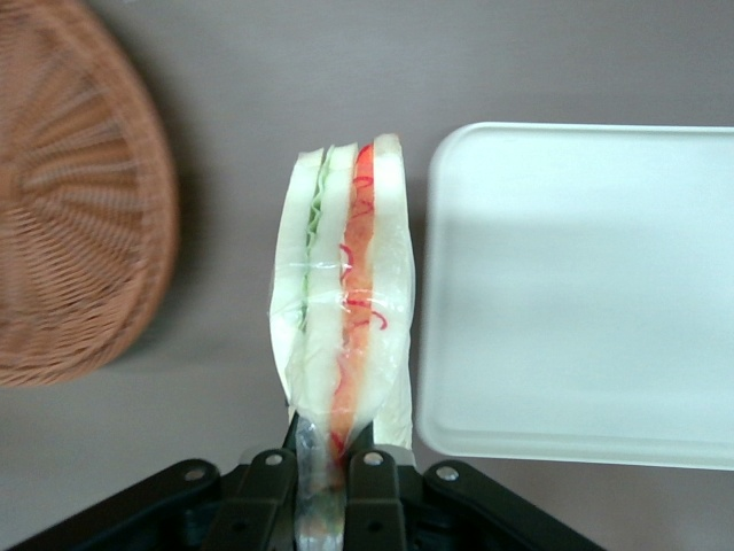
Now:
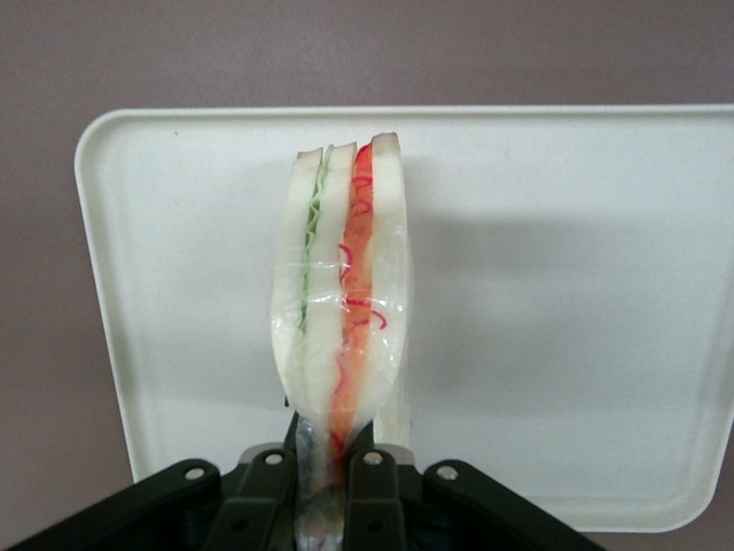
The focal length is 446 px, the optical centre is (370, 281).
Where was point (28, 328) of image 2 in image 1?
hidden
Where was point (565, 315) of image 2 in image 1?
out of view
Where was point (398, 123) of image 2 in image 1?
[689, 137]
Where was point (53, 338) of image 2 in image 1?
hidden
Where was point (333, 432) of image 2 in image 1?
moved
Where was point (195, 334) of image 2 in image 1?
[487, 300]
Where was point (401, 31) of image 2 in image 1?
[708, 64]
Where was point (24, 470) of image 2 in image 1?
hidden
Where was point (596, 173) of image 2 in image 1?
out of view
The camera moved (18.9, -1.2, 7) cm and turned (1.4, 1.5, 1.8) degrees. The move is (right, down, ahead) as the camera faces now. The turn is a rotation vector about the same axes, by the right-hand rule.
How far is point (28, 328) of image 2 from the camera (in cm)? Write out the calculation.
In image 1: hidden, so can't triangulate
Depth ≈ 27.7 cm
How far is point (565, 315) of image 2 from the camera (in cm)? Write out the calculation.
In image 1: out of view, so can't triangulate
Depth ≈ 26.4 cm
